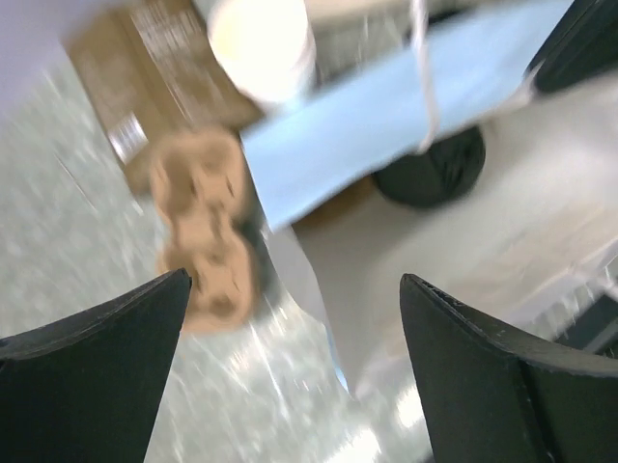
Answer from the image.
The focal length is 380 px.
Measured from the camera, the brown pulp cup carrier at (204, 232) is 39.3 cm away.
The range from the camera to pixel (52, 380) is 7.1 cm.
Along the optical axis, pixel (267, 110) lies beyond pixel (427, 163) by 11.4 cm.
Measured in 3D, the distance from pixel (114, 176) to the brown pulp cup carrier at (204, 232) is 19.9 cm.
Measured from the camera, pixel (393, 13) is 46.2 cm away.
Pixel (114, 176) appears at a camera distance of 50.0 cm.
The estimated depth of pixel (145, 344) from the camera is 11.1 cm.
Straight-line distance, pixel (427, 163) to pixel (145, 344): 25.3 cm.
